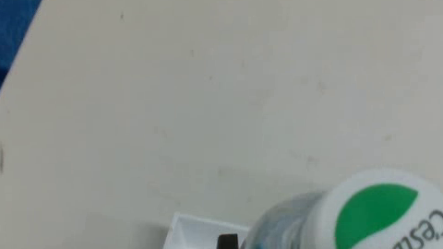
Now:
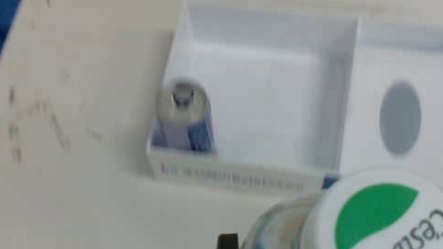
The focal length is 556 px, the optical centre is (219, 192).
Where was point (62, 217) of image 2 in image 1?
out of view
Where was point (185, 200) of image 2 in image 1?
out of view
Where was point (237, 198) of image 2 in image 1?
out of view
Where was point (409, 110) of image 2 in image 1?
out of view
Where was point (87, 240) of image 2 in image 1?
out of view
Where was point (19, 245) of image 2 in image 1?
out of view
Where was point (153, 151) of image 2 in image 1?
out of view
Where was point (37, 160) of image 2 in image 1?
out of view
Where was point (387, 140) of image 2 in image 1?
out of view
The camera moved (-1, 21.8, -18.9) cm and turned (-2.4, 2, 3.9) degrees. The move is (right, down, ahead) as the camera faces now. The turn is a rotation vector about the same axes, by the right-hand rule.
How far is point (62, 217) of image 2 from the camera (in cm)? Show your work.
Match in image 1: out of view, so can't triangulate
Depth ≈ 61.0 cm
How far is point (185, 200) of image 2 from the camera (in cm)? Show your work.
Match in image 1: out of view, so can't triangulate
Depth ≈ 60.9 cm
